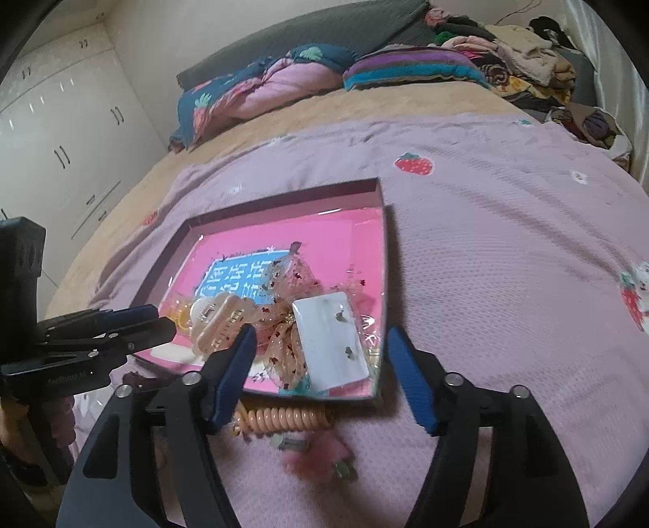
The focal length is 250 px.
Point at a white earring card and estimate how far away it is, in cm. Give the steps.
Pixel: (331, 341)
Edges: (303, 351), (360, 338)
Size in the image = √((360 − 303)² + (351 − 338)²) = 58 px
Actual size ≈ 4.0 cm
Distance from the camera = focal length × actual size / size in the image = 250 × 4.0 / 58 = 17.2 cm
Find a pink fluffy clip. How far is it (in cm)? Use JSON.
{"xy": [312, 459], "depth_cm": 10.9}
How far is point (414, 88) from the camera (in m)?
0.698
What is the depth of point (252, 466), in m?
0.134
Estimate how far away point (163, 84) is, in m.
1.618
